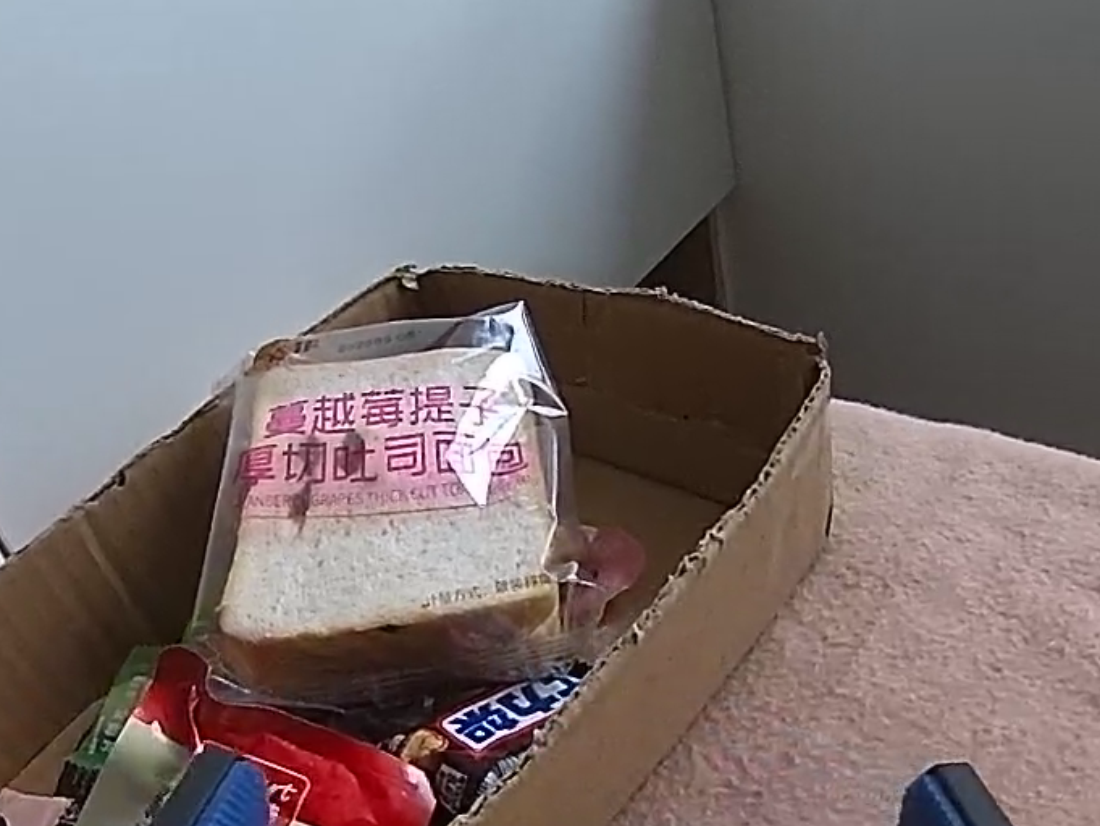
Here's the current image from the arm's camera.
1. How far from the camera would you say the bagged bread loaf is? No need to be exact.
22 centimetres.
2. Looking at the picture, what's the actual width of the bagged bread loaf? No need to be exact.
9 centimetres.
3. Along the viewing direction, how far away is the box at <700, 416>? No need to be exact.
29 centimetres.
